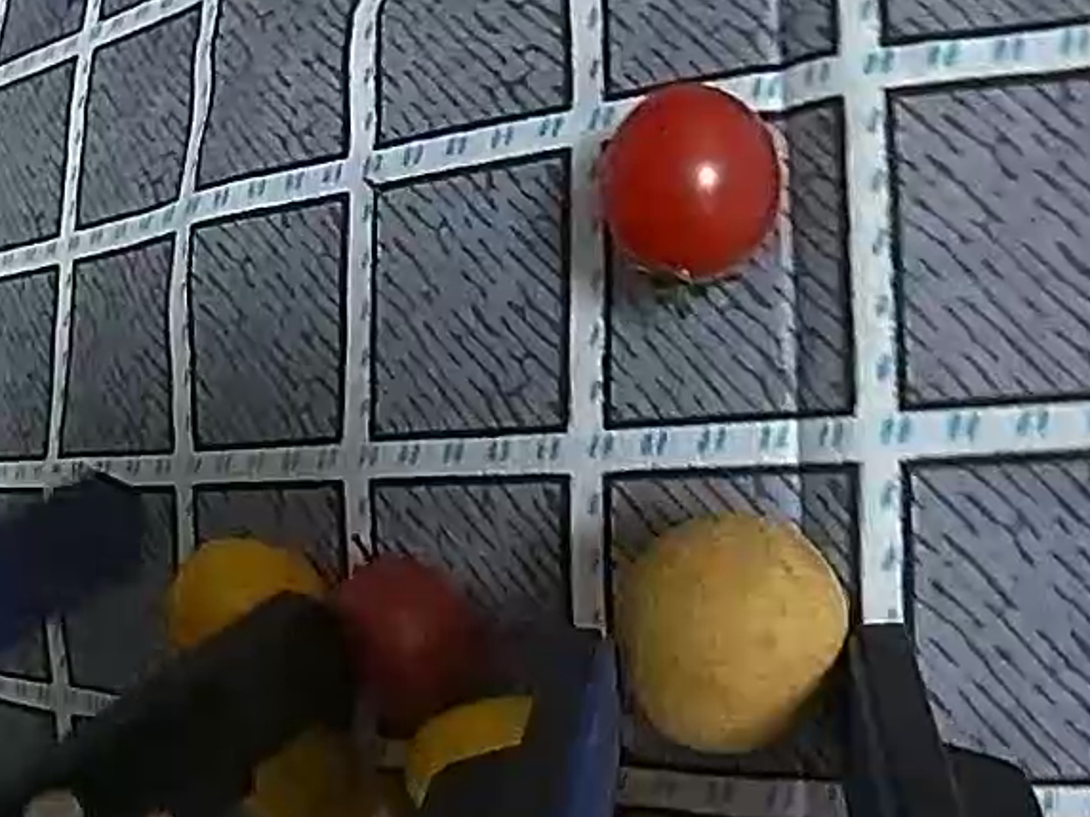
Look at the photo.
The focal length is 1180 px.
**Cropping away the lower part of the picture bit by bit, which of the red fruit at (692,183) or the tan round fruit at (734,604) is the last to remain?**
The red fruit.

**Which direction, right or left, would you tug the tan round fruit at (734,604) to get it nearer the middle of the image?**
Left.

